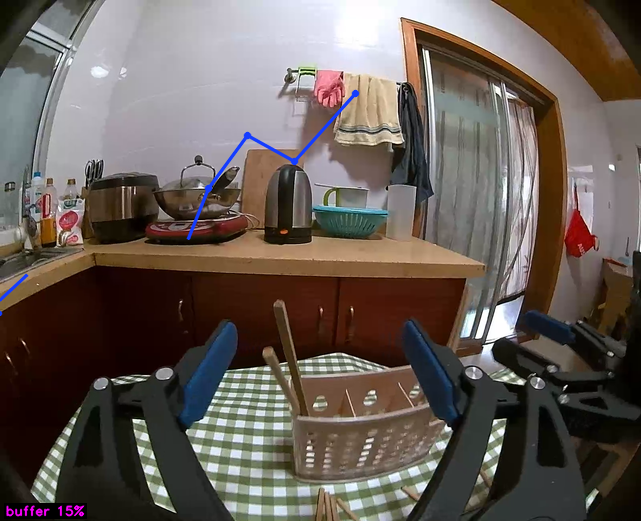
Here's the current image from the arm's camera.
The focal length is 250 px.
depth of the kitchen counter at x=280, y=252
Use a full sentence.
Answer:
The image puts the kitchen counter at x=280, y=252 at a depth of 0.600 meters.
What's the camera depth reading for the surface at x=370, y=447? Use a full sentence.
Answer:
The distance from the camera to the surface at x=370, y=447 is 0.196 meters.
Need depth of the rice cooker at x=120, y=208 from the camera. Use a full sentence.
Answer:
The distance between the lens and the rice cooker at x=120, y=208 is 0.613 meters.
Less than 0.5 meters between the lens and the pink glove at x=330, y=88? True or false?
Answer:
false
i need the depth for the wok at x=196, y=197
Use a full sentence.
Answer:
The wok at x=196, y=197 lies at roughly 0.674 meters from the camera.
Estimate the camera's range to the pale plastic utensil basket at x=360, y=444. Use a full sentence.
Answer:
The pale plastic utensil basket at x=360, y=444 has a depth from the camera of 0.192 meters.
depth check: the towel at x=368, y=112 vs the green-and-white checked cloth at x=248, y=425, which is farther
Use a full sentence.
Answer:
Of the towel at x=368, y=112 and the green-and-white checked cloth at x=248, y=425, the one with the larger depth is the towel.
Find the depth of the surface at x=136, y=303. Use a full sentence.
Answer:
The distance between the lens and the surface at x=136, y=303 is 0.553 meters.
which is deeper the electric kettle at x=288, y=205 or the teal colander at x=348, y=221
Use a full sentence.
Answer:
For the electric kettle at x=288, y=205 versus the teal colander at x=348, y=221, the deeper object is the teal colander.
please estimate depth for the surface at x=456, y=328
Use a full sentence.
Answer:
The surface at x=456, y=328 appears at a camera distance of 0.254 meters.
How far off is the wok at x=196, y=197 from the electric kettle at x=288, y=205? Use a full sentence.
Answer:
The electric kettle at x=288, y=205 and the wok at x=196, y=197 are 0.294 meters apart.
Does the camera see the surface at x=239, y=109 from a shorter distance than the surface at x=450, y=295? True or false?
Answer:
false
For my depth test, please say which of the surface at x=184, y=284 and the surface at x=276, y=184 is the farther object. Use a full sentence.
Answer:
Between the surface at x=184, y=284 and the surface at x=276, y=184, the one lying at greater depth is the surface at x=276, y=184.
